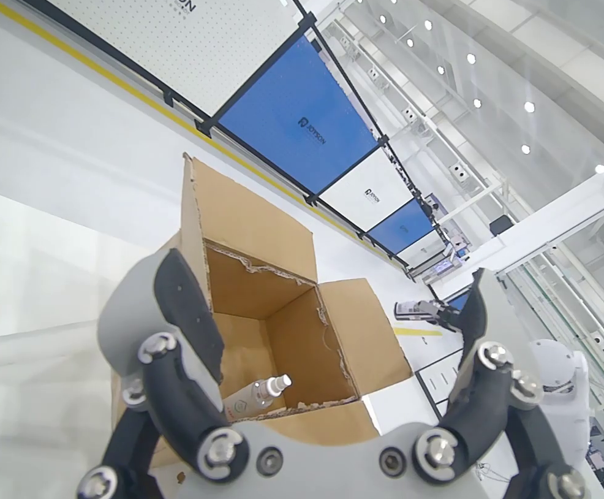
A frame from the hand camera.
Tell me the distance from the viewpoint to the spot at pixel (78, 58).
1.734 meters
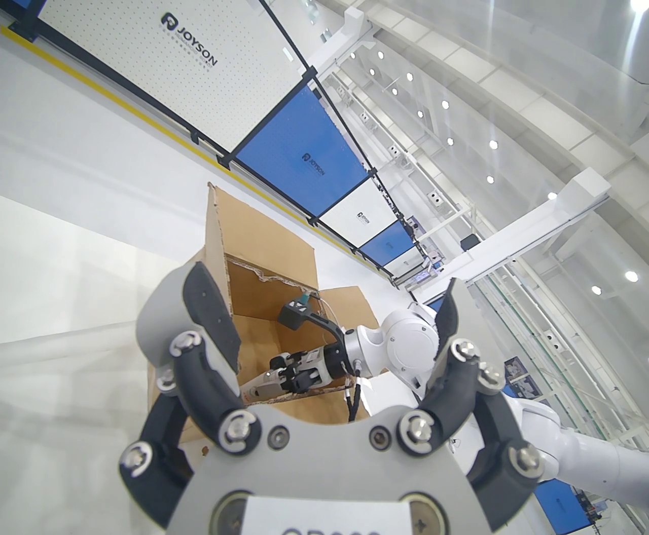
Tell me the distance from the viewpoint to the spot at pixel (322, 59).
4.944 meters
